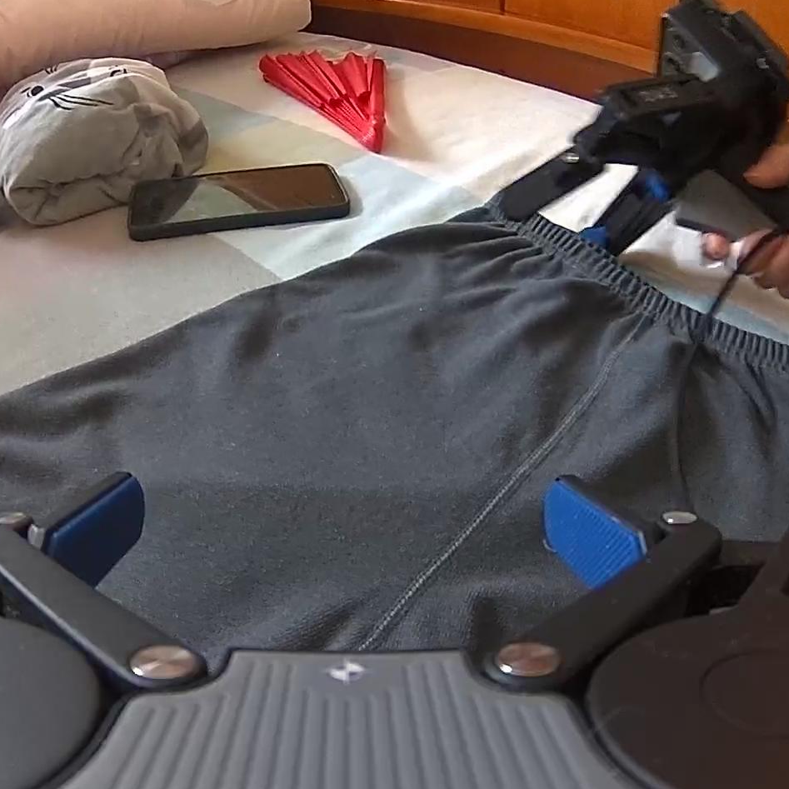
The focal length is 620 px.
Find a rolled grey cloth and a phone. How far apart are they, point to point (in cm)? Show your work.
Rolled grey cloth: pixel (95, 147), depth ≈ 42.3 cm
Phone: pixel (241, 201), depth ≈ 43.8 cm
Offset across the image ≈ 11.9 cm
Depth offset = 43.8 - 42.3 = 1.5 cm
Straight-line distance = sqrt(offset across the image^2 + depth offset^2) = sqrt(11.9^2 + 1.5^2) = 12.0 cm
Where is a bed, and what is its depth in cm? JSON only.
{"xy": [37, 288], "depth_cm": 36.8}
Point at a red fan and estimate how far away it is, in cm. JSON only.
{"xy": [337, 88], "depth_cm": 60.5}
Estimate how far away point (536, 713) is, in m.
0.05
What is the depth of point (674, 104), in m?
0.23
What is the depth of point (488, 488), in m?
0.23
